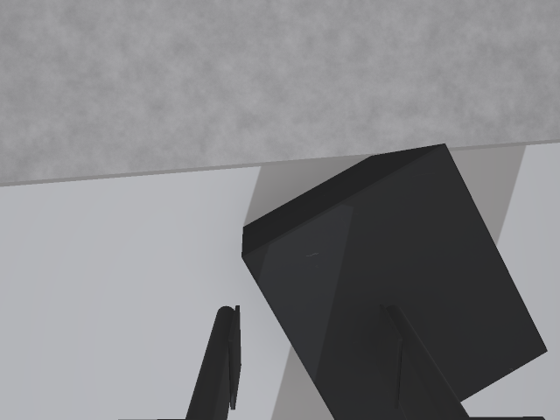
Depth-wise, point (319,418) or point (458,283): which comes first? Answer in a sentence.
Between point (458,283) and point (319,418), the nearer to the camera turns out to be point (458,283).
Depth-wise, the box at (388,259) or point (235,292): which comes first? Answer in a sentence.
Between point (235,292) and the box at (388,259), the nearer to the camera turns out to be the box at (388,259).
Depth-wise, point (2,77) or point (63,317): which comes first? Answer in a sentence.
Between point (63,317) and point (2,77), the nearer to the camera turns out to be point (63,317).
Measure how far the box at (388,259) and point (235,292) are from each other. [centimetres] Tell me briefly.
Straight-line distance, the box at (388,259) to point (235,292): 10.2 centimeters.
camera to point (73,94) distance pls
[centimetres] Answer in a sentence.
The distance from the camera to point (73,94) comes out to 109.7 centimeters.
What's the distance from my viewpoint to point (112,168) in centimetres? Answer in a sentence.
Point (112,168) has a depth from the camera of 112.0 centimeters.
